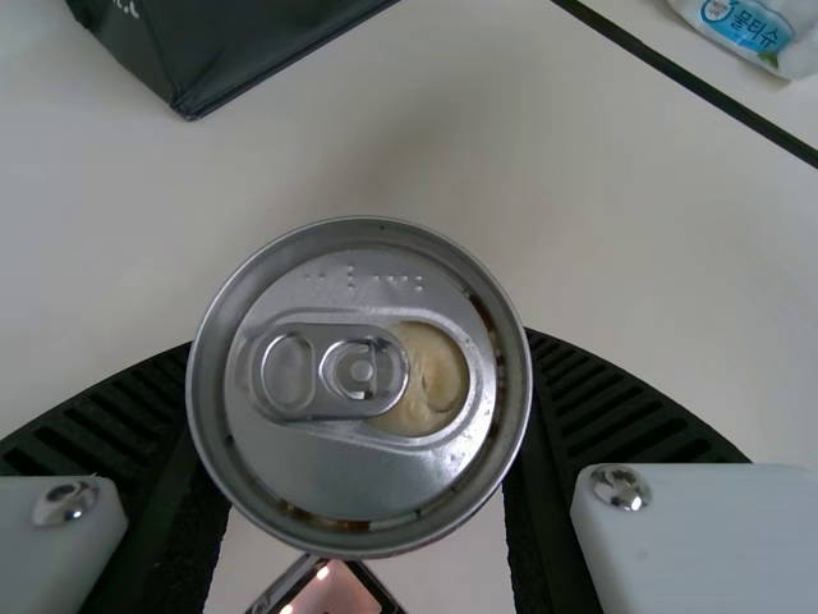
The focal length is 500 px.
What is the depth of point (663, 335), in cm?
28.6
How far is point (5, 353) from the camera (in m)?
0.252
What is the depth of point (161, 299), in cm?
27.1
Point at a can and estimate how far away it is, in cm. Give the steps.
Pixel: (359, 363)
Edges: (238, 508), (481, 265)
Apparent span = sqrt((481 - 238)^2 + (508 - 265)^2) = 344 px
True span ≈ 6.3 cm
Depth = focal length * true span / apparent span = 500 * 6.3 / 344 = 9.2 cm
